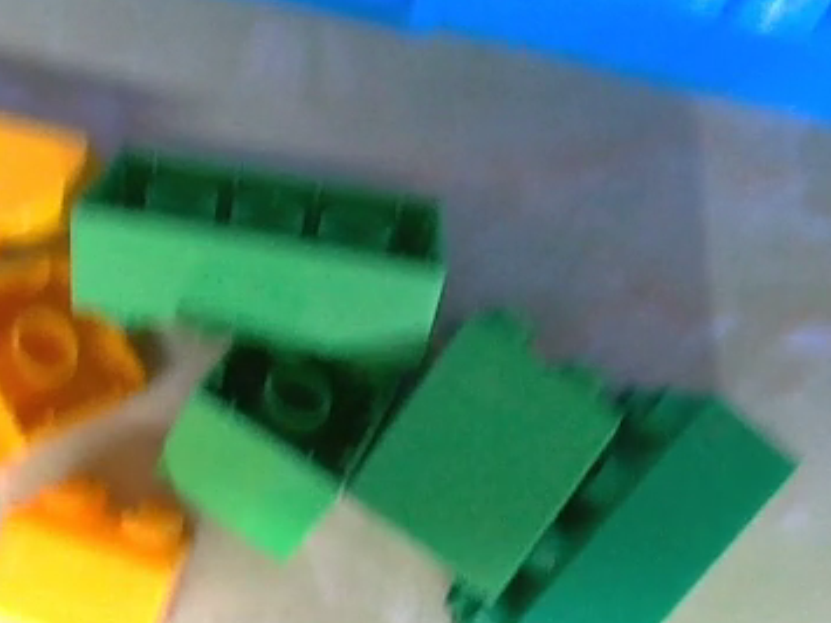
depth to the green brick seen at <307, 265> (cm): 15.5
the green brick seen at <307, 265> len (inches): 2.5
